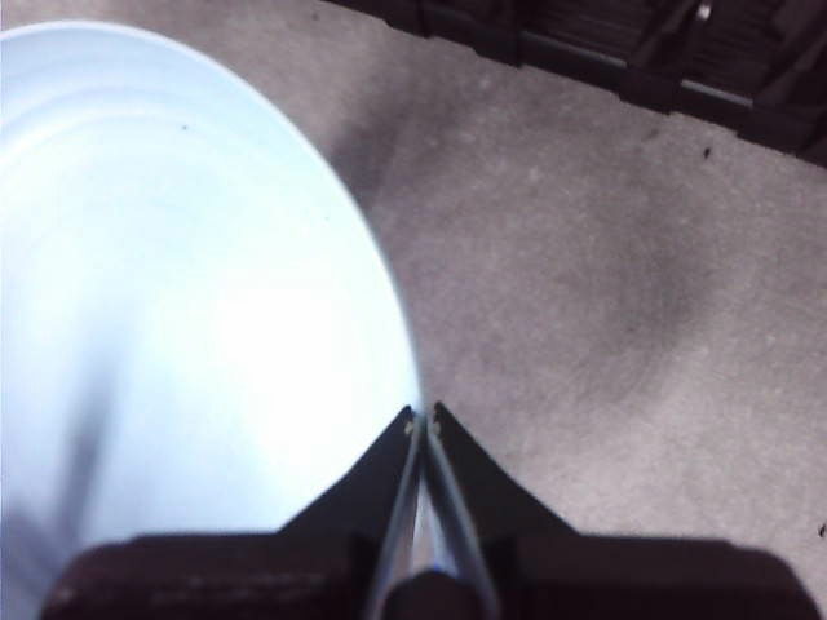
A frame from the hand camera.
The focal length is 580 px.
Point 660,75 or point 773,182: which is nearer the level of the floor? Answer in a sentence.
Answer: Of point 660,75 and point 773,182, point 773,182 is lower.
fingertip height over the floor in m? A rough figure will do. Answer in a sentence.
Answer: To bring its tips level with the floor, the hand must descend 0.16 m.
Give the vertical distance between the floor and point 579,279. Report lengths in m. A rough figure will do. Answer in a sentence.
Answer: Relative to the floor, the height of point 579,279 is 0.00 m.
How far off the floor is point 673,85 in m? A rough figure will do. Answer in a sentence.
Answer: Relative to the floor, the height of point 673,85 is 0.02 m.
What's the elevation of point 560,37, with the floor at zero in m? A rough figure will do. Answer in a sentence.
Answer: Relative to the floor, the height of point 560,37 is 0.02 m.
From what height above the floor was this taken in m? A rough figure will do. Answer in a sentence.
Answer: The camera is 0.29 m above the floor.
